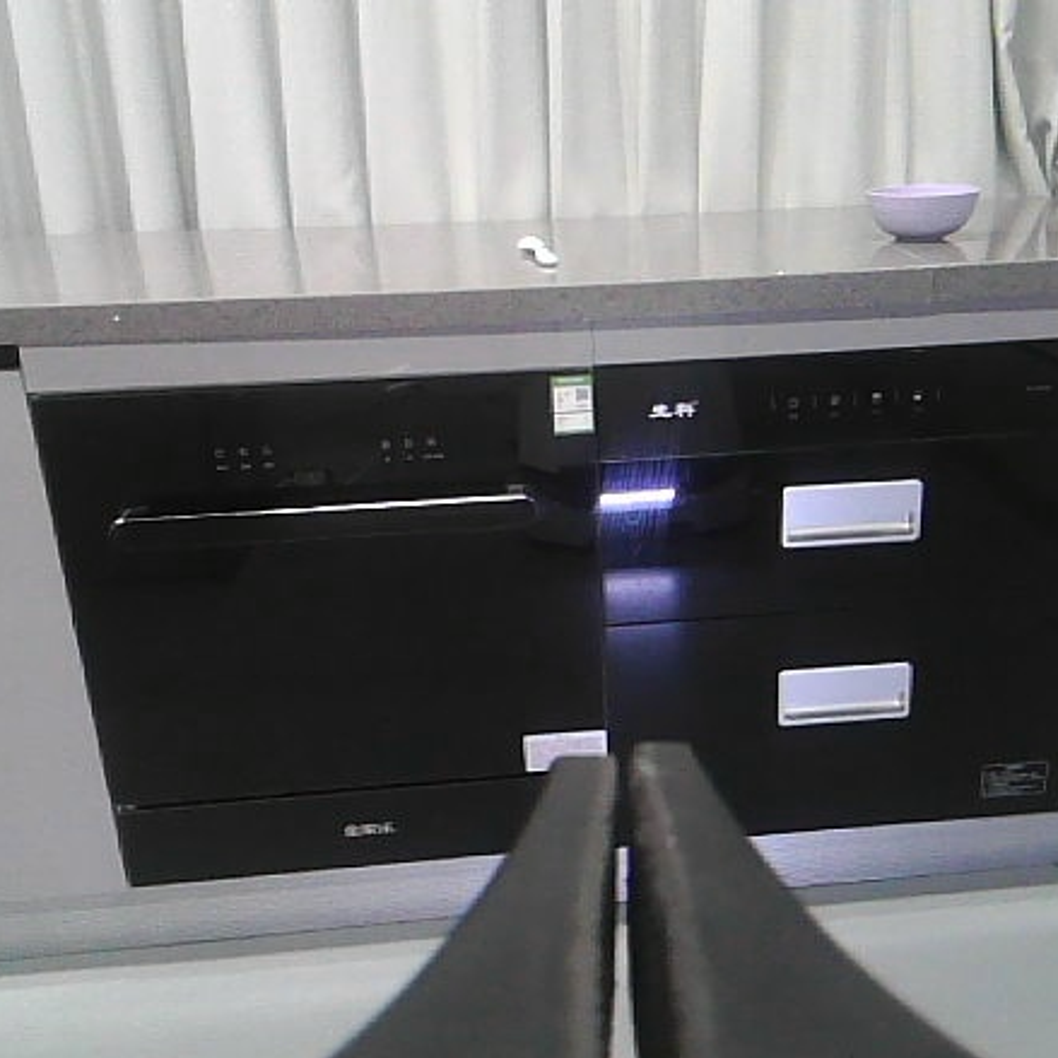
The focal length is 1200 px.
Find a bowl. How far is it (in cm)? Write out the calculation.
Position in the image: (912, 210)
Opposite edges: (873, 212), (970, 212)
Size in pixels = 970 − 873 = 97 px
True size ≈ 11.0 cm
Distance = focal length × true size ÷ size in pixels = 1200 × 11.0 ÷ 97 = 136.1 cm
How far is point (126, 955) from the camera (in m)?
1.548
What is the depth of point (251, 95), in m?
1.759
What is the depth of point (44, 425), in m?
1.254
